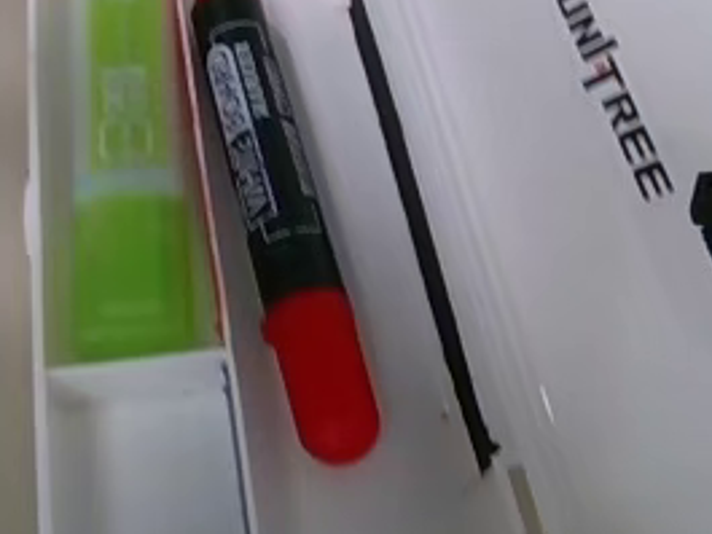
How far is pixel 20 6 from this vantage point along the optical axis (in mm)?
280

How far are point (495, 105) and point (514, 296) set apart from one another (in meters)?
0.044

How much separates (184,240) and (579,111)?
0.089 metres

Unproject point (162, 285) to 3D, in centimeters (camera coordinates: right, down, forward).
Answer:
(-4.1, 0.4, 22.5)

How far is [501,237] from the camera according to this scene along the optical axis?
23.7 centimetres

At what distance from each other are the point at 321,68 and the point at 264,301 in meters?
0.077

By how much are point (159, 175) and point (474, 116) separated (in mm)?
74

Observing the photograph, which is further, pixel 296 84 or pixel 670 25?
pixel 296 84

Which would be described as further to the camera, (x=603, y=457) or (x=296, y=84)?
(x=296, y=84)

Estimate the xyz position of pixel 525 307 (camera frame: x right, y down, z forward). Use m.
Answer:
(0.035, 0.008, 0.230)

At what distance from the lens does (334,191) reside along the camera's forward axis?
0.261m

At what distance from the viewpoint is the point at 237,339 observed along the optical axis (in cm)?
23.4

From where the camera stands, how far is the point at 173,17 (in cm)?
26.7

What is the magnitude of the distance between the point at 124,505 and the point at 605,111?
4.91 inches

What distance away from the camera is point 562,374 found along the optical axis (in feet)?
0.716

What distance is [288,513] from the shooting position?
21.9cm

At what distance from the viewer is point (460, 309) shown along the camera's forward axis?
244 mm

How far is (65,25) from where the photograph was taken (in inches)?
10.50

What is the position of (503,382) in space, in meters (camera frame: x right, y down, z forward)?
(0.030, 0.024, 0.231)

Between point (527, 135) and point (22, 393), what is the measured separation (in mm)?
122
